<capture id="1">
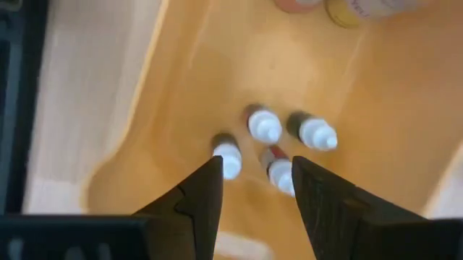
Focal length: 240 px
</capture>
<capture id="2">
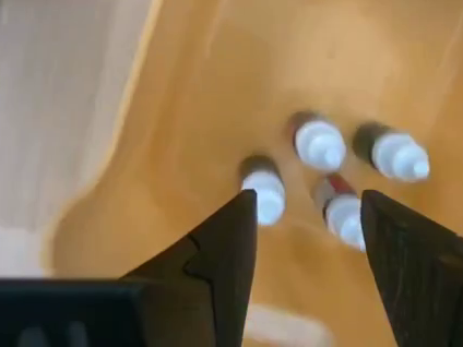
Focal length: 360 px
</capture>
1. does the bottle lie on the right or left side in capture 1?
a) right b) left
a
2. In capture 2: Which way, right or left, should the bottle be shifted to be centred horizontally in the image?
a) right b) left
b
